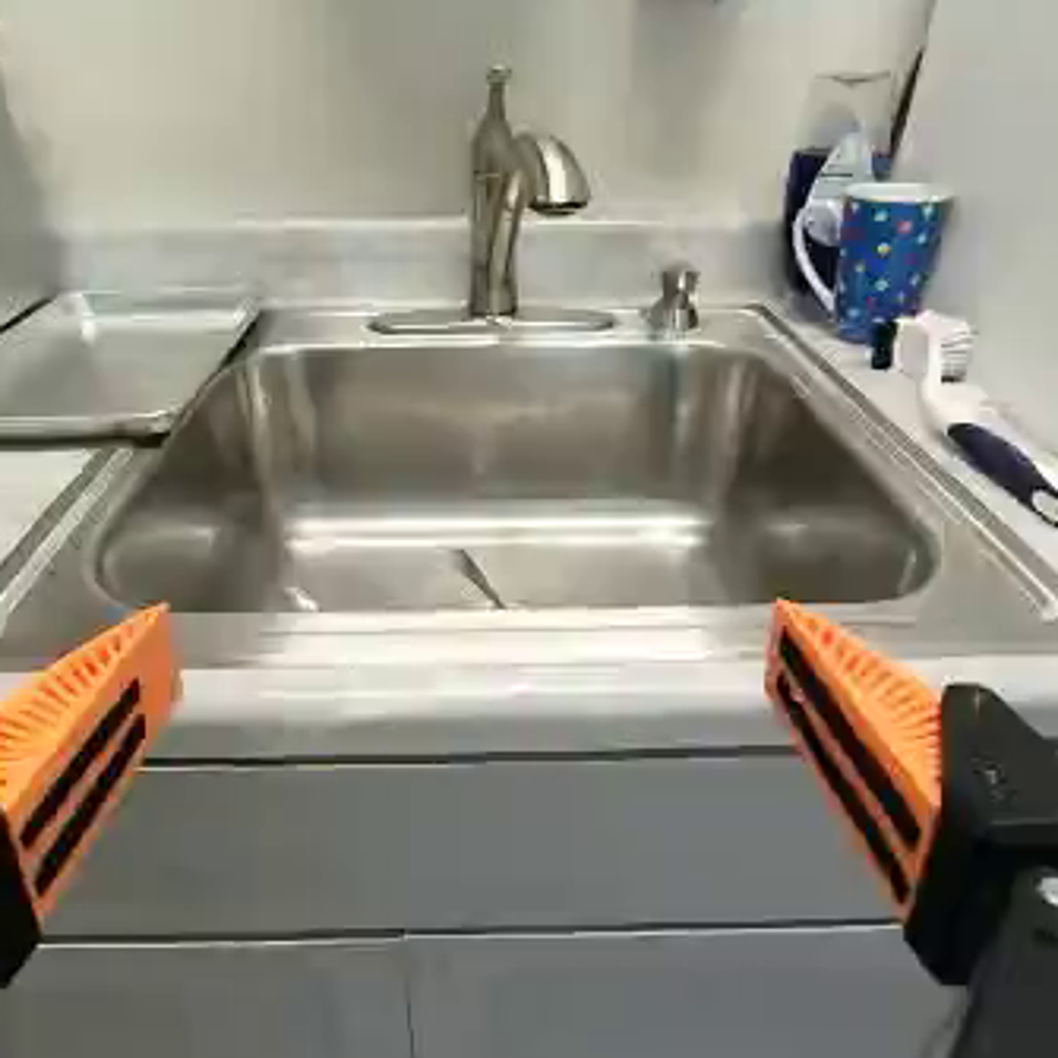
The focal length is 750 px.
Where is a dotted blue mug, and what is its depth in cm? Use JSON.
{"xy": [895, 219], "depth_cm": 66.7}
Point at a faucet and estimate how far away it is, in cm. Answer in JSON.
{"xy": [522, 172], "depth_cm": 58.9}
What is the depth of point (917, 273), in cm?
69.0
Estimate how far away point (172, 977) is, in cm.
47.0
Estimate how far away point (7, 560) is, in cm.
45.0
